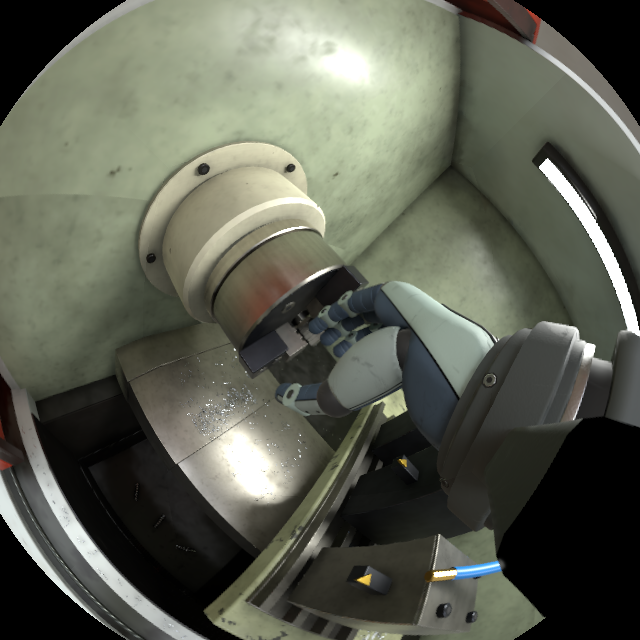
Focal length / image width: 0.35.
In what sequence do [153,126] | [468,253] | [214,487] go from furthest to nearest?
[468,253] > [214,487] > [153,126]

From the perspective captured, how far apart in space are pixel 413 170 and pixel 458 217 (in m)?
0.258

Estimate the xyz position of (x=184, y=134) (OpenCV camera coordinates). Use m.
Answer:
(-0.115, -0.157, 0.120)

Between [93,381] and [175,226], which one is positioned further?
[93,381]

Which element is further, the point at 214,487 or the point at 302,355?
the point at 302,355

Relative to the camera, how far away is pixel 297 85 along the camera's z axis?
13.4cm

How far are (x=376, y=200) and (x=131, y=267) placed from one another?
1.663 ft

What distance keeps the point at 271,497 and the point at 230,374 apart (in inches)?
8.94

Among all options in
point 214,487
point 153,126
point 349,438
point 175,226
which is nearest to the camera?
point 153,126

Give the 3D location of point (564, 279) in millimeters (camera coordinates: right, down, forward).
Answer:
(730, -121, 377)

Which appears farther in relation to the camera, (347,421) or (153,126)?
(347,421)

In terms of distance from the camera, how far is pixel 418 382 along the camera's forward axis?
0.208 ft

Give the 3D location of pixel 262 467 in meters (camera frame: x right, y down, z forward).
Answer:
(-0.092, 0.235, 0.298)

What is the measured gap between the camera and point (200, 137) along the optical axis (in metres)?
0.133

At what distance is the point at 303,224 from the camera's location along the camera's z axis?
20.4 cm

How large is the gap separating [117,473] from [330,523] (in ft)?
2.302

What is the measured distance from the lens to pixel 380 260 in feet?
2.387

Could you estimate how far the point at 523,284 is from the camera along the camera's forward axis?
51.8cm

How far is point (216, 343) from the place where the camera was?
0.402 metres

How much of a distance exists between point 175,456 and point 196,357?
0.579 feet

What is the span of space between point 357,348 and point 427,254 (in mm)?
698

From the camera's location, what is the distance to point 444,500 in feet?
0.469

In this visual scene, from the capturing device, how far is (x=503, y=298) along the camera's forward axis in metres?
0.561
